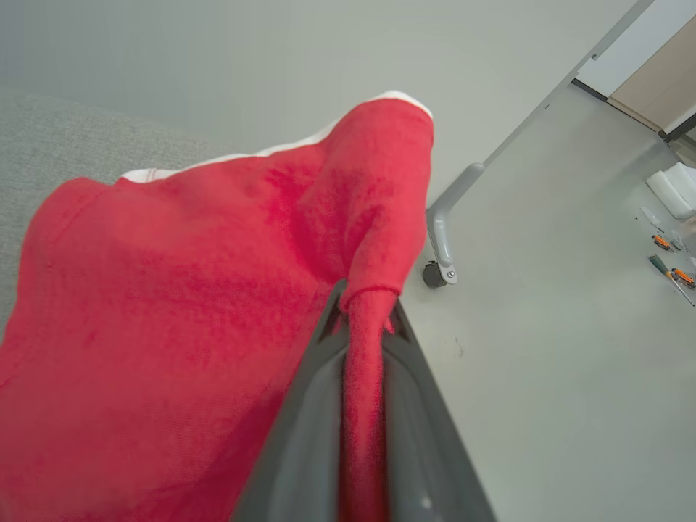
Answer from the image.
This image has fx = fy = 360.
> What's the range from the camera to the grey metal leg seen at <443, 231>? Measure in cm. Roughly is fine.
Depth: 90 cm.
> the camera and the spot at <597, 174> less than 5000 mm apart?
Yes
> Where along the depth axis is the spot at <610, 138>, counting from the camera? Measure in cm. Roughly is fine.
247 cm.
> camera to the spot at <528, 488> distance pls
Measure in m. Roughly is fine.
Its depth is about 0.74 m.
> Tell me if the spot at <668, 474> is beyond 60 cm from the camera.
Yes
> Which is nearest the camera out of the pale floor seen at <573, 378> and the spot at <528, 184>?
Going with the pale floor seen at <573, 378>.
